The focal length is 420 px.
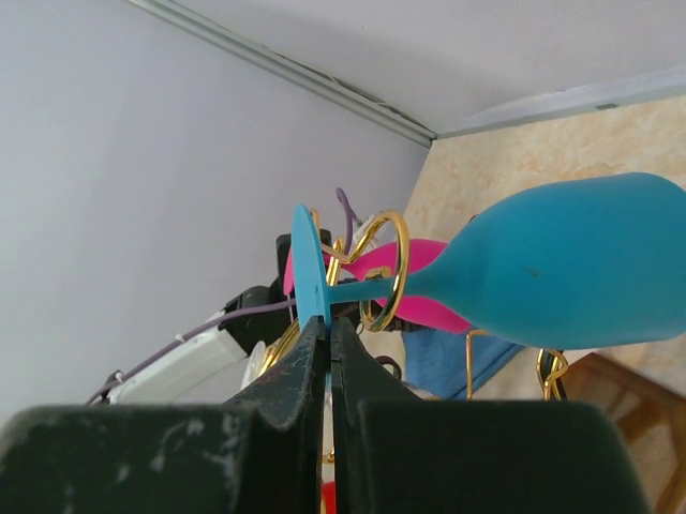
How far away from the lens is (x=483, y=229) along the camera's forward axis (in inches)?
7.37

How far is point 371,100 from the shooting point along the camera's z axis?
2.815 feet

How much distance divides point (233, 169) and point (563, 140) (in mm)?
594

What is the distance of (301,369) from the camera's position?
9.1 centimetres

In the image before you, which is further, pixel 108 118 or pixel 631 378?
pixel 108 118

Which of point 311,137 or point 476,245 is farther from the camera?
point 311,137

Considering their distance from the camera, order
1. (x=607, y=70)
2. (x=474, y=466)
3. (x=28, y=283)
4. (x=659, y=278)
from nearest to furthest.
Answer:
(x=474, y=466), (x=659, y=278), (x=607, y=70), (x=28, y=283)

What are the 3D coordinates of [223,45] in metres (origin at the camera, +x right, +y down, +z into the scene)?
(-0.225, -0.406, 0.785)

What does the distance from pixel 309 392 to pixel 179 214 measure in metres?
0.827

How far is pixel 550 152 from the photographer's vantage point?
52.8cm

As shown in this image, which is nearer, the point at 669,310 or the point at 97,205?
the point at 669,310

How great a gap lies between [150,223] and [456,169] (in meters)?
0.590

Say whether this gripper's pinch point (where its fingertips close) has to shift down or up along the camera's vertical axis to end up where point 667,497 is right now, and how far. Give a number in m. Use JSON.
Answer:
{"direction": "down", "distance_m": 0.140}

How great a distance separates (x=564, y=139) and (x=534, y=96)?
0.355ft

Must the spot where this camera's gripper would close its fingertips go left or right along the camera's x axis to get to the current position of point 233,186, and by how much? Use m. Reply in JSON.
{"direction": "left", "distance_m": 0.219}

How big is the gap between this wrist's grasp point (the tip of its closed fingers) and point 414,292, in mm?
55

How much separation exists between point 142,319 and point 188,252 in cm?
16.8

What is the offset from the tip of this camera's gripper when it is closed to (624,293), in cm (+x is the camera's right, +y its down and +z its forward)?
(11.6, -0.7, 1.7)

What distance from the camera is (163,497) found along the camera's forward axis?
0.029 meters

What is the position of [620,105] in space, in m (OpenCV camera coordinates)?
(0.303, -0.170, 0.453)

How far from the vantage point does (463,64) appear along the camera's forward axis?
57.8cm

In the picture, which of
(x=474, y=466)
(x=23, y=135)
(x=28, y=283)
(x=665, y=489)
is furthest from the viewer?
(x=28, y=283)

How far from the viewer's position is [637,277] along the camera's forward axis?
166 mm

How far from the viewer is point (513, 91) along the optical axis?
596mm

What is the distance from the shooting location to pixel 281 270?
0.517 metres

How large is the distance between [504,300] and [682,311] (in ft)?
0.242

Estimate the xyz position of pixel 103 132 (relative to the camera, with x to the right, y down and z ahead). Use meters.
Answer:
(-0.444, -0.238, 0.771)
